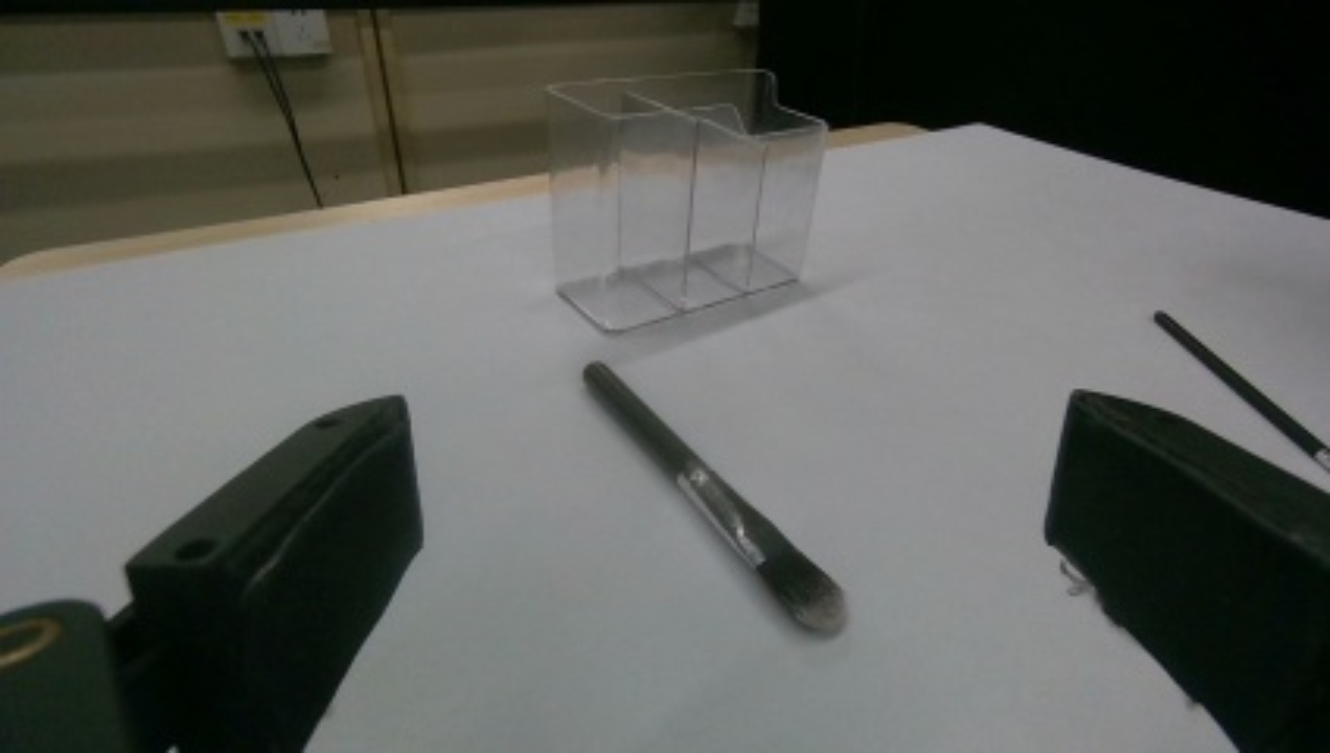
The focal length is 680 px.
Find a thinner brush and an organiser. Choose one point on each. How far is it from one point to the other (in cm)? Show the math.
Thinner brush: pixel (801, 588), depth ≈ 19.6 cm
Organiser: pixel (685, 161), depth ≈ 29.2 cm
Offset across the image ≈ 15.6 cm
Depth offset = 29.2 - 19.6 = 9.6 cm
Distance = sqrt(offset across the image^2 + depth offset^2) = sqrt(15.6^2 + 9.6^2) = 18.3 cm
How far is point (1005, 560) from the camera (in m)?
0.219
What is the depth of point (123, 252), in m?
0.420
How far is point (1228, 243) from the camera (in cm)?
45.5
